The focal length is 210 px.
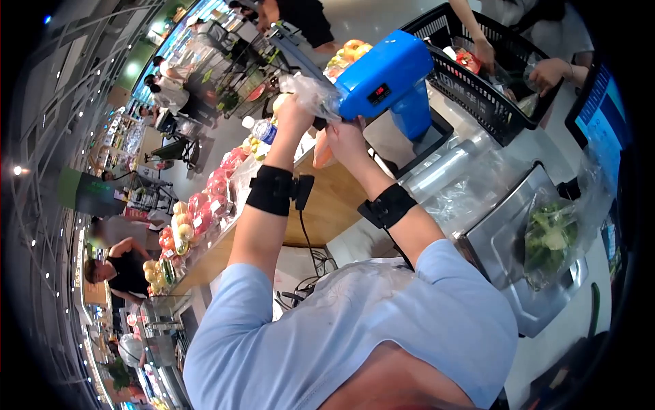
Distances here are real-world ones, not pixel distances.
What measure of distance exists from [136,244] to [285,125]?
219.1cm

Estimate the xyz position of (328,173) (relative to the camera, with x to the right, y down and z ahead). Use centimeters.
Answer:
(5.3, -11.4, 86.7)

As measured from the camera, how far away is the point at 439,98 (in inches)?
23.91

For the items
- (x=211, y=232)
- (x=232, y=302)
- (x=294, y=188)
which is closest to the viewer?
(x=232, y=302)

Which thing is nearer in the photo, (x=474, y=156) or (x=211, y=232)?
(x=474, y=156)

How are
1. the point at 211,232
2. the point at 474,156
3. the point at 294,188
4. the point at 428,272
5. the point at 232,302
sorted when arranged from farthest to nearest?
the point at 211,232, the point at 474,156, the point at 294,188, the point at 428,272, the point at 232,302

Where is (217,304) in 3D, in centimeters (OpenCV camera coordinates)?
(-13.3, 14.1, 23.9)

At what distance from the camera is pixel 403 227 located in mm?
379

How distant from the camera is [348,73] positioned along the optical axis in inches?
14.68

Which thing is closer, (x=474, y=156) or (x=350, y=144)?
(x=350, y=144)

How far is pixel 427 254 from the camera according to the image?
316mm

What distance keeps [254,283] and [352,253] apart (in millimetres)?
1333

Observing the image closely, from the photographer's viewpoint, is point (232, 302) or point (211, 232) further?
point (211, 232)

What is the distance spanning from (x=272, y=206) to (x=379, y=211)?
8.41 inches

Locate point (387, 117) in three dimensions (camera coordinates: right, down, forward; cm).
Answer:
(22.8, -26.5, 60.6)

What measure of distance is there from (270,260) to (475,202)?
1.753 ft

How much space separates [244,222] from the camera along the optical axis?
34.6 cm

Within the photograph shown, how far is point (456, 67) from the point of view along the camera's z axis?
0.376m

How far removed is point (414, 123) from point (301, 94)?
33.1 cm

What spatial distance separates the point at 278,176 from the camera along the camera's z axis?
0.356 m

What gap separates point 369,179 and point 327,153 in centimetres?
10.8

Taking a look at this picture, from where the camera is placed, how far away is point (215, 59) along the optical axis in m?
2.449

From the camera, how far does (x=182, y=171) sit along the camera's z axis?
3.976 meters
